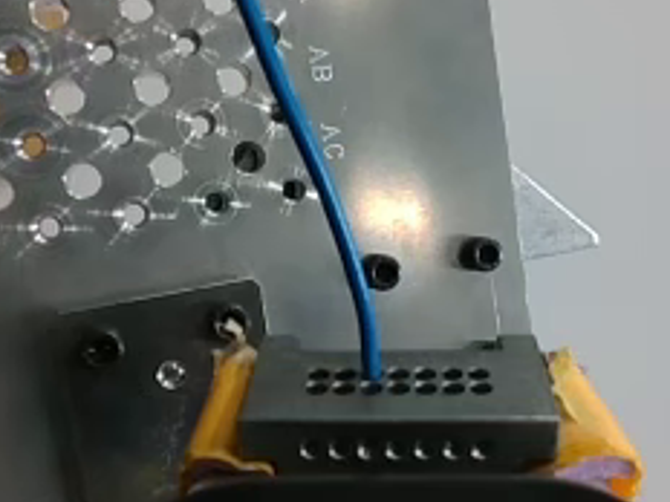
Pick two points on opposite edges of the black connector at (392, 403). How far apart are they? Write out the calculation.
Actual size ≈ 3.9 cm
Opposite edges: (246, 403), (553, 403)
Size in pixels = 553 - 246 = 307 px
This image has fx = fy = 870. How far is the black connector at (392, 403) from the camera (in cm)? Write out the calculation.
Distance from the camera = focal length * actual size / size in pixels = 870 * 3.9 / 307 = 11.1 cm
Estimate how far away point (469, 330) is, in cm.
24.2
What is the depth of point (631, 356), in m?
0.306
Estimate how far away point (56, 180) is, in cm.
20.9
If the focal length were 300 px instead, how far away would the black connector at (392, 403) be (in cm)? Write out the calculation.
Distance from the camera = focal length * actual size / size in pixels = 300 * 3.9 / 307 = 3.8 cm
